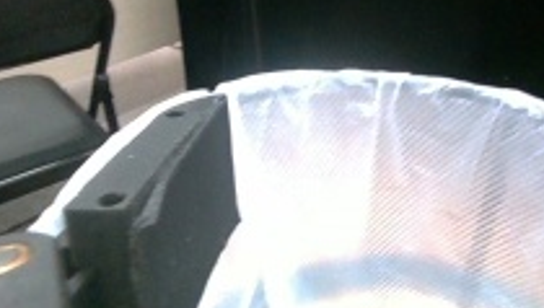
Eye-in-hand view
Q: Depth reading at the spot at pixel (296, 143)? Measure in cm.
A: 28.8
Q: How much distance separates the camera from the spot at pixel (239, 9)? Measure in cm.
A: 162.6
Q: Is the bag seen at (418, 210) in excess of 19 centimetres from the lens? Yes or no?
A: yes
